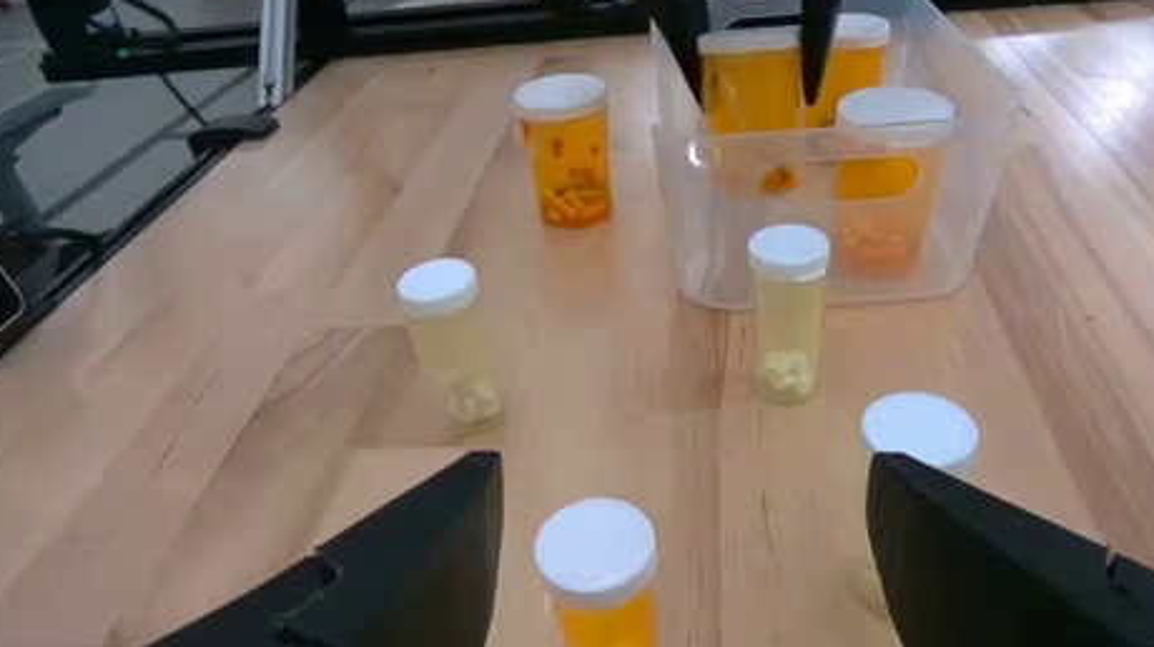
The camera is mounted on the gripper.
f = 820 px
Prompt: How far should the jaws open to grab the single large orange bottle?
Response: approx. 3.7 centimetres

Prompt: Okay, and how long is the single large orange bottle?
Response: approx. 7.4 centimetres

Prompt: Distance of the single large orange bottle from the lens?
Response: approx. 38.7 centimetres

